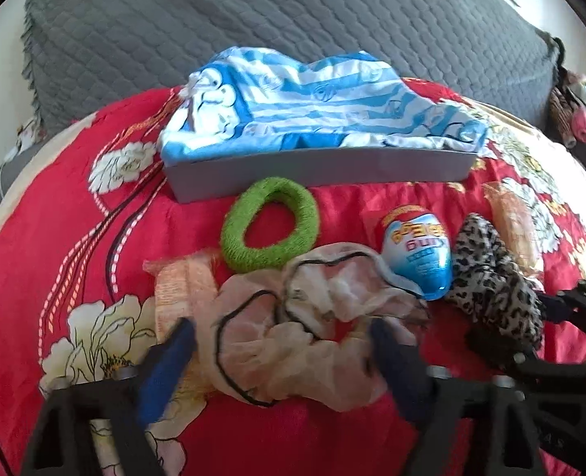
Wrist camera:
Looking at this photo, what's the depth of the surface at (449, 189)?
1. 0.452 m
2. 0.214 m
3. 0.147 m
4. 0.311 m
2
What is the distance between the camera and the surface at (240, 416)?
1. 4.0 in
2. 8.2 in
1
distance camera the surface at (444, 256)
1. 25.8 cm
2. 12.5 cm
2
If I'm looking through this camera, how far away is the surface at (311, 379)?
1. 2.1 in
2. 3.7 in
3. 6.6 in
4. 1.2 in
2
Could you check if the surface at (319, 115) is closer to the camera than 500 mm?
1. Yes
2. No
1
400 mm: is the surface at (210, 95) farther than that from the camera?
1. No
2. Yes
1
